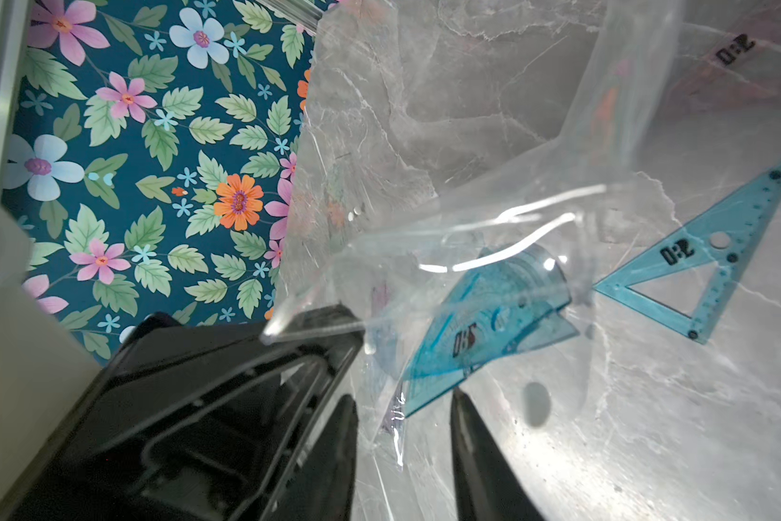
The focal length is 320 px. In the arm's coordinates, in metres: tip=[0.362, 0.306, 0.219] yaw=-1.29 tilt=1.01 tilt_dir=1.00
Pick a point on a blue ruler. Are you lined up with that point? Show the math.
Blue ruler: pixel (740, 217)
Spot straight below the gripper: (600, 353)
Error right in the picture ≈ 0.084 m
Error up in the picture ≈ 0.080 m
Picture right, in the arm's axes = (cos(yaw), sin(yaw)) = (cos(-1.29), sin(-1.29)) = (0.277, -0.961)
Picture up, in the arm's axes = (-sin(yaw), cos(yaw)) = (0.961, 0.277)
Move = error right × picture right + error up × picture up = 0.084 × (0.277, -0.961) + 0.080 × (0.961, 0.277) = (0.100, -0.059) m
New position = tip + move = (0.362, 0.306) + (0.100, -0.059) = (0.462, 0.247) m
Distance to move = √(0.100² + (-0.059)²) = 0.116 m
Lined up (within 0.02 m)? 0.116 ≥ 0.02, so no
